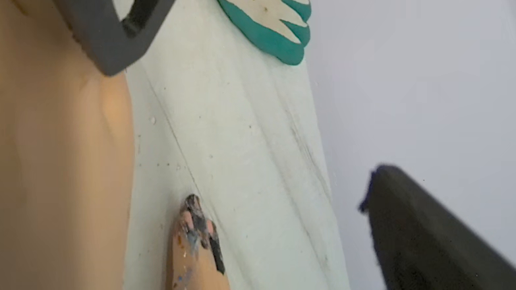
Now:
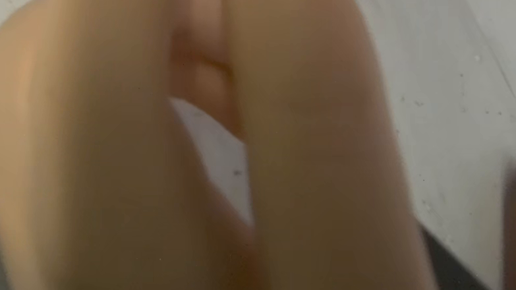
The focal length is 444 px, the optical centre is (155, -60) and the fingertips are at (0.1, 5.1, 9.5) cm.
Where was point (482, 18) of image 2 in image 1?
[160, 88]
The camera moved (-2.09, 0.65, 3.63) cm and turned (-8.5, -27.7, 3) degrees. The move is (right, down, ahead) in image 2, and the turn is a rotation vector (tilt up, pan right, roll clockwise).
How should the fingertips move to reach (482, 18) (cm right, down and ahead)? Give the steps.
Same point in image 1: (160, 88)
Lens distortion: small
Corrected for the turn = (160, 88) rotated by (8.5, 27.7, -3) degrees = (397, 25)
Parallax in x = 397 - 482 = -85 px
Pixels from centre = 397 - 155 = 242 px
Depth = (focal length × move right - pixels from centre × move ahead) / parallax = (444 × (-2.09) - 242 × 3.63) / (-85) = (-927.96 - 878.46) / (-85) = -1806.42 / (-85) = 21.3 cm
Right of the camera ≈ 15.7 cm
Down from the camera ≈ 3.5 cm
From the fingertips = (right, down, depth) - fingertips = (15.7, 3.5, 21.3) - (0.1, 5.1, 9.5) = (15.6, -1.6, 11.8) cm
Is that point where the fingertips would close? no
